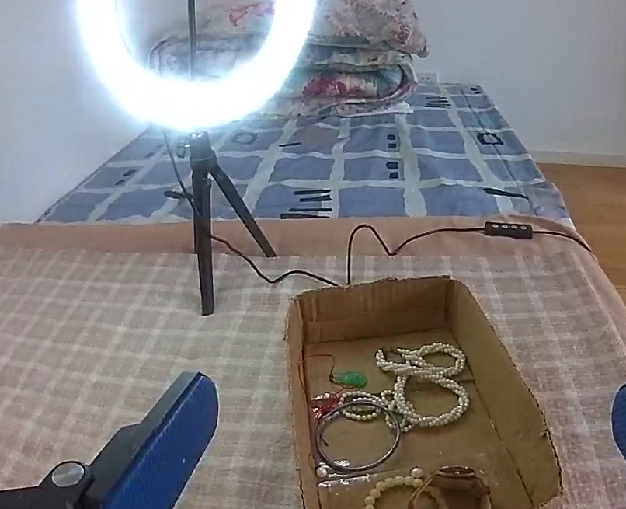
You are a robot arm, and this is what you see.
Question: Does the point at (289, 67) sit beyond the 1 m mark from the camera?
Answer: no

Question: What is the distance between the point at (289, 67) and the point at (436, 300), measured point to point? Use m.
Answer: 0.274 m

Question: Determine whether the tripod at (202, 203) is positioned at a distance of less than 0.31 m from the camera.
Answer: no

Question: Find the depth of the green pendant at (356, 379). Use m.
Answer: 0.426 m

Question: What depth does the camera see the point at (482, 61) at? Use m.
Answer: 1.521 m

